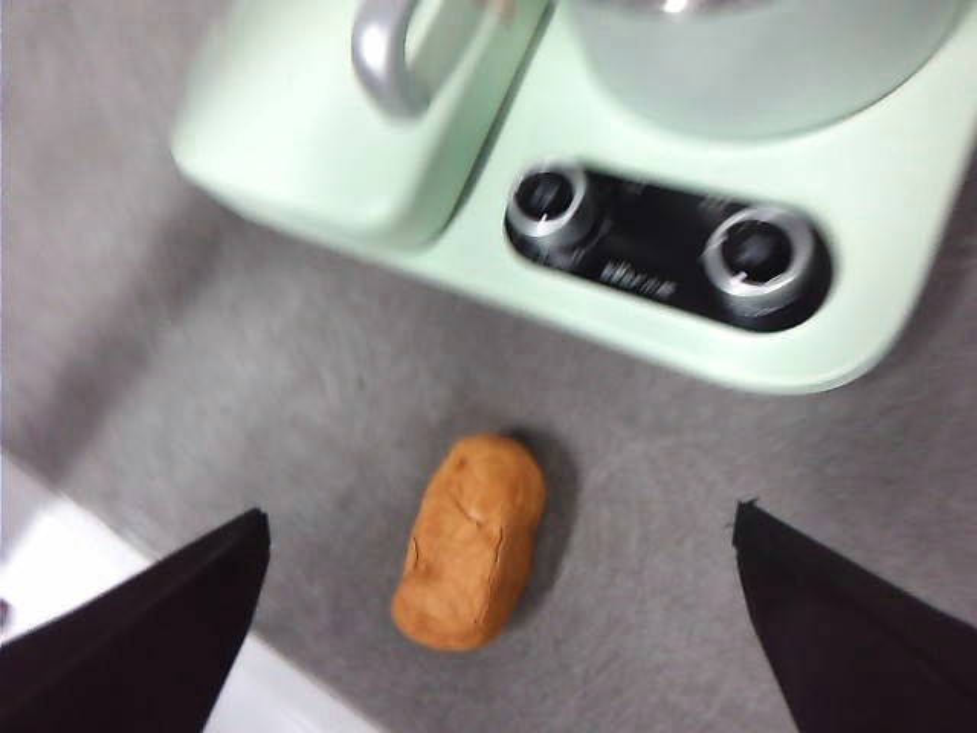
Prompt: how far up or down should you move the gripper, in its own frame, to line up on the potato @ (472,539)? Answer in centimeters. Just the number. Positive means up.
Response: -9.8

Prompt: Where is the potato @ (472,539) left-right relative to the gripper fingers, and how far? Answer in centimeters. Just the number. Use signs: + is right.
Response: -1.2

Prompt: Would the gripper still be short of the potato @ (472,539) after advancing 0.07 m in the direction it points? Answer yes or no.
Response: Yes

